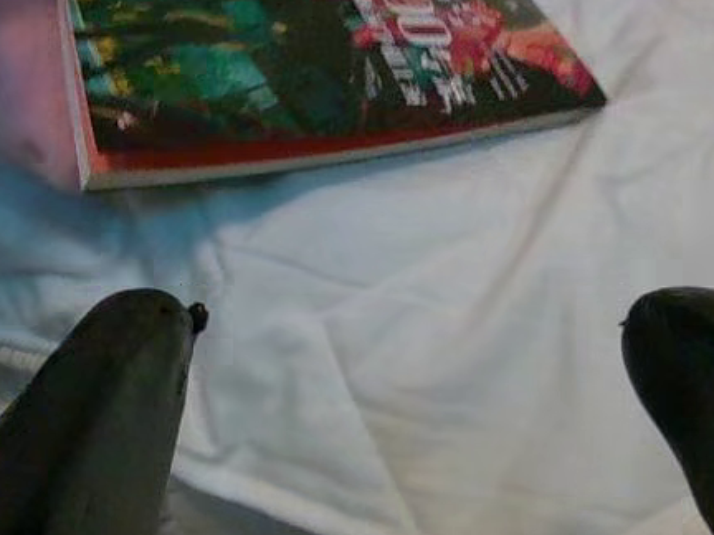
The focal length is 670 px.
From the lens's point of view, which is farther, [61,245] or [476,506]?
[61,245]

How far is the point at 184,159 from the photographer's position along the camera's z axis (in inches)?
8.15

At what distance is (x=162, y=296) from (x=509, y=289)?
16.0 cm

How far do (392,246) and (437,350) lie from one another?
42mm

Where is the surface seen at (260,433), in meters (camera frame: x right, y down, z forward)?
(-0.034, 0.059, 0.242)

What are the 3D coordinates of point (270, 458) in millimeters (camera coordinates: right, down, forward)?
(-31, 68, 241)

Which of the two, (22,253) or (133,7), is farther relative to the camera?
(22,253)

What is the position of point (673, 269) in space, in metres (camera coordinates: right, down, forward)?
(0.109, 0.001, 0.231)

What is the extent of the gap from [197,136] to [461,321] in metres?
0.11

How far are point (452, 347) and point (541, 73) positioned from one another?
124mm

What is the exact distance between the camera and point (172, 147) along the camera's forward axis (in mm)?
204

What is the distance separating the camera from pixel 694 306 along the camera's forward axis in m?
0.09

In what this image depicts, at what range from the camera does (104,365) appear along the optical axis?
0.250ft

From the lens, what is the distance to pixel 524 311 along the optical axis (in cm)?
23.2

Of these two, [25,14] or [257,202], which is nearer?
[25,14]

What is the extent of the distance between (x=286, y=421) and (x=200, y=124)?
106 mm

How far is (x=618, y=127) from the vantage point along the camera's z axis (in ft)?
0.87

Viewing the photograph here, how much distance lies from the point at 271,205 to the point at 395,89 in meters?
0.06

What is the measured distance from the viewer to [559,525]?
21.1 centimetres

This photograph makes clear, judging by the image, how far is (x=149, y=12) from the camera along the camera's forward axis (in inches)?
8.83

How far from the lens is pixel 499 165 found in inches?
10.17
